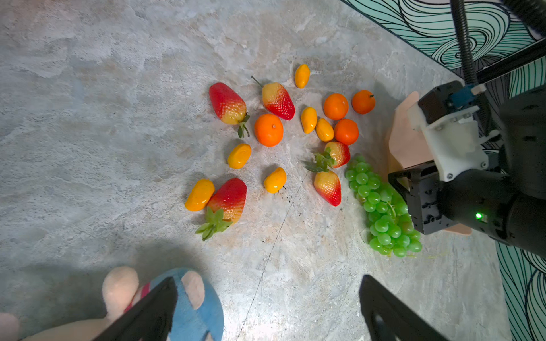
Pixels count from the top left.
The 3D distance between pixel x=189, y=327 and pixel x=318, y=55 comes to 0.42 meters.
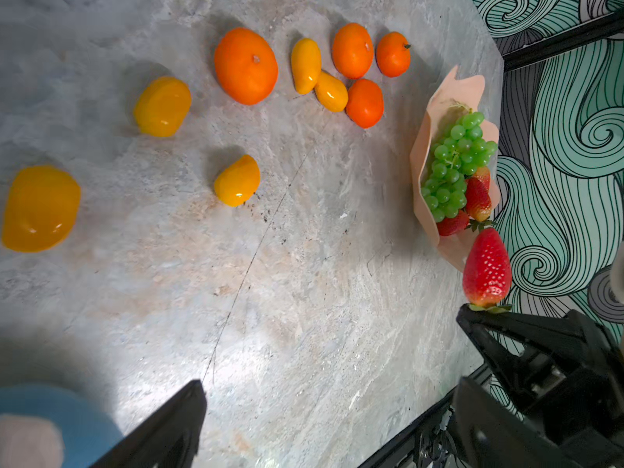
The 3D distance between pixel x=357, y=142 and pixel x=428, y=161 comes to 0.15 meters.
